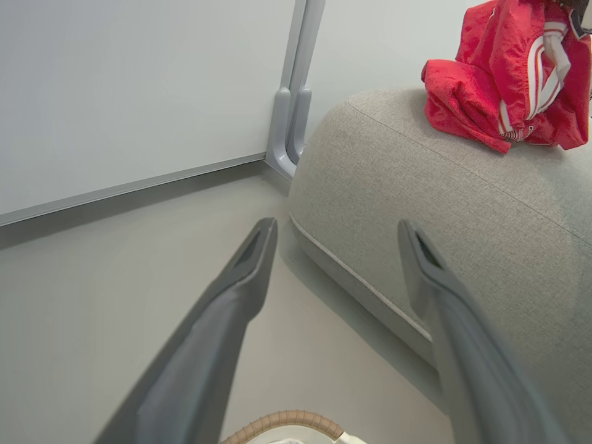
[request] Report the depth difference of point (x=317, y=238) with respect to point (x=577, y=254).
[reply] Looks like 8.7 inches.
[request] Report the depth value at point (x=425, y=99).
[reply] Roughly 16.2 inches from the viewpoint.
[request] Is point (x=38, y=241) nearer the camera than point (x=266, y=380) is? Return a boolean.
[reply] false
[request] Straight-line distance, point (x=189, y=189) to point (x=38, y=241)?
[reply] Best guess: 10.9 inches.
[request] Between point (x=266, y=380) and point (x=577, y=254), how far is it?
[reply] Just about 16.1 inches.
[request] How much is the distance from point (x=176, y=208) to point (x=425, y=99)?
[reply] It comes to 20.1 inches.
[request] From this vantage point, how far off is point (x=189, y=189)?
[reply] 27.5 inches from the camera.
